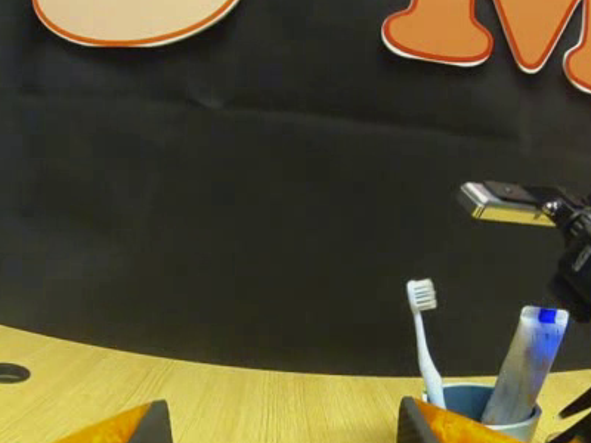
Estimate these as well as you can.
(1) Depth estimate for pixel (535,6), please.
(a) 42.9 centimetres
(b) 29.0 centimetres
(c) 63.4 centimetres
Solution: a
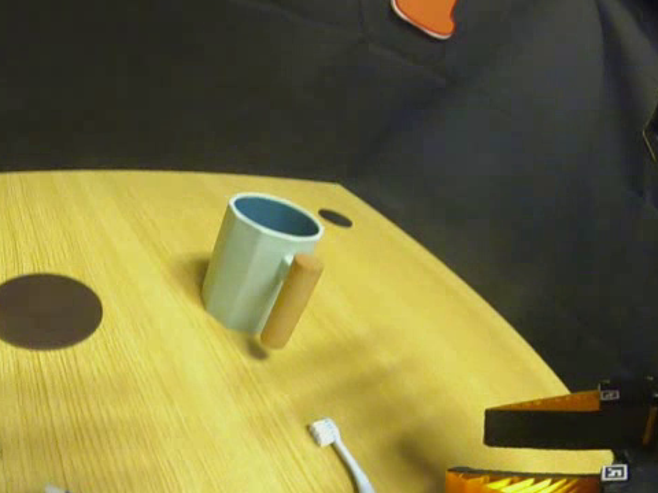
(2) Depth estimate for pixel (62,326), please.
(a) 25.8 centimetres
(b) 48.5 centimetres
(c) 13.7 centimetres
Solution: a
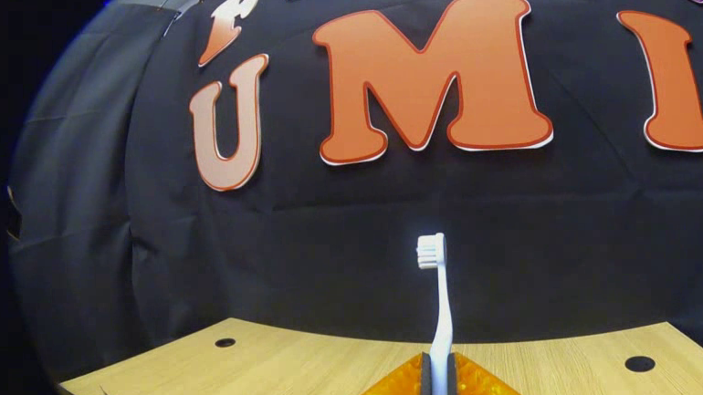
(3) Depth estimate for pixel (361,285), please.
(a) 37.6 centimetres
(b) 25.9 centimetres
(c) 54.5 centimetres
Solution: c
